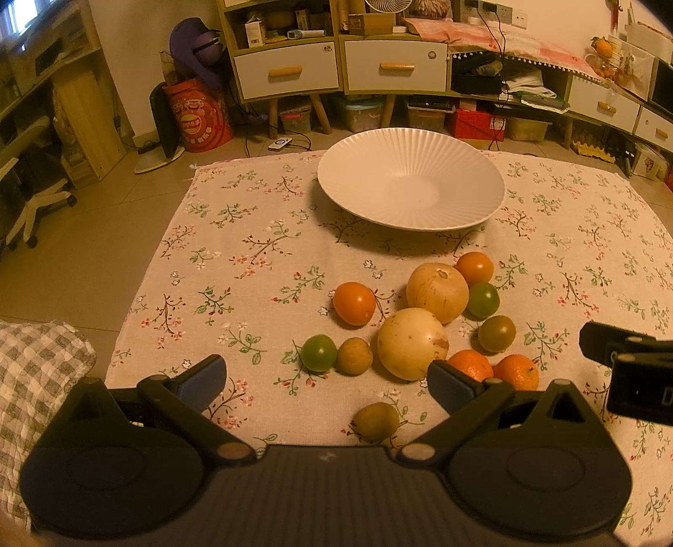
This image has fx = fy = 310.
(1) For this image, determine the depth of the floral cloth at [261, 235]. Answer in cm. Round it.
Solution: 33 cm
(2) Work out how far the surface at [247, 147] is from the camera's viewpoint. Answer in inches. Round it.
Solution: 46 in
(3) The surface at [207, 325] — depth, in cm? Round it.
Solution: 27 cm
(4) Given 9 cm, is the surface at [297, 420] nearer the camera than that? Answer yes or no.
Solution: No
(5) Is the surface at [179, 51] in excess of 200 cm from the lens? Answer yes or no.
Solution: No
